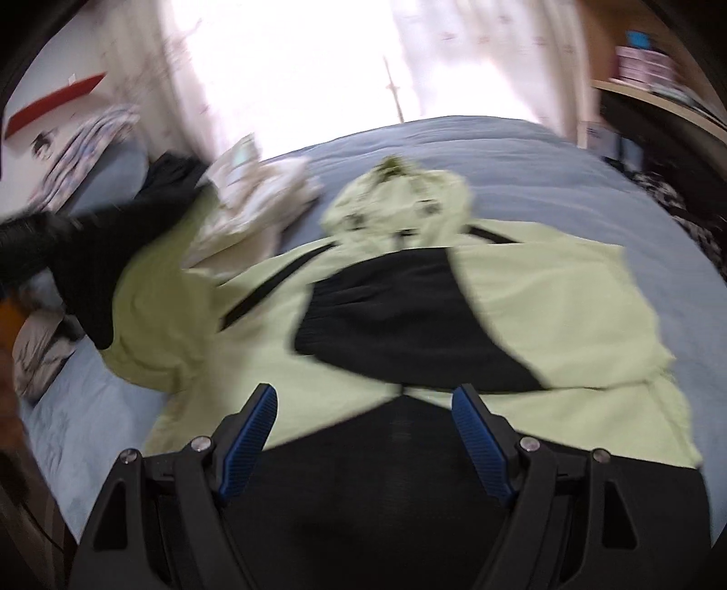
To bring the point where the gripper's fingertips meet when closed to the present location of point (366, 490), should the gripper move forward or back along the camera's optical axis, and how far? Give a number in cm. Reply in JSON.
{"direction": "forward", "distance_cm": 3.2}

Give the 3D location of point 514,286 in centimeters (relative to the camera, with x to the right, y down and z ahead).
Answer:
(16.5, -2.8, 26.9)

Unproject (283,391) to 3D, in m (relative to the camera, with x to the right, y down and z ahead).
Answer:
(-0.071, 0.073, 0.241)

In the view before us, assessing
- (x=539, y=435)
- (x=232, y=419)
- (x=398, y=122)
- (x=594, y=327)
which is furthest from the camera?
(x=398, y=122)

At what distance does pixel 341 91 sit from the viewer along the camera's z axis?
0.910 meters

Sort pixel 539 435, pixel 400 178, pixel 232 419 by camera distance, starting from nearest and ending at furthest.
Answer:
pixel 232 419 < pixel 539 435 < pixel 400 178

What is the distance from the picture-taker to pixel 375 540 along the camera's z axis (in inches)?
5.07

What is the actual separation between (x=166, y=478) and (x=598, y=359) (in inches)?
11.54

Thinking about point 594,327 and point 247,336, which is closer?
point 594,327

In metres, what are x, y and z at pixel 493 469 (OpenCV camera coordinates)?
(0.040, 0.048, 0.068)

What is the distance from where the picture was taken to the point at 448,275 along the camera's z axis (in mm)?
290

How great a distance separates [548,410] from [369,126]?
1240 millimetres

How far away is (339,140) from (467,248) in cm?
90.6

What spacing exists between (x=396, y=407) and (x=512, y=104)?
4.224 feet

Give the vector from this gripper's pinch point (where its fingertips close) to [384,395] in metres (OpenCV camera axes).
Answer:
(0.018, 0.032, 0.090)

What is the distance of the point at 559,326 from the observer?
0.219 m

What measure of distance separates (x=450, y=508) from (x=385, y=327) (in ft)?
0.555

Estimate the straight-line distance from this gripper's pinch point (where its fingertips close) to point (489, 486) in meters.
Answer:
0.075

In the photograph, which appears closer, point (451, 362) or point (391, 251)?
point (451, 362)

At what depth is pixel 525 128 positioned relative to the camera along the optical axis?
66.8 cm

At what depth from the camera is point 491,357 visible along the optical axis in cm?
21.6

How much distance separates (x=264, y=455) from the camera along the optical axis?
196mm

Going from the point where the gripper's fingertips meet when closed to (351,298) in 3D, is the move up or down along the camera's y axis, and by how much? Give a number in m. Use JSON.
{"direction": "up", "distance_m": 0.051}

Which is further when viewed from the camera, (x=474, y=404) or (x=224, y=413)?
(x=224, y=413)

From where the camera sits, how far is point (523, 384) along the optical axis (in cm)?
19.4

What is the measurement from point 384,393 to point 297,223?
378 millimetres

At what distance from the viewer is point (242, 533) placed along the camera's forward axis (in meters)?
0.143
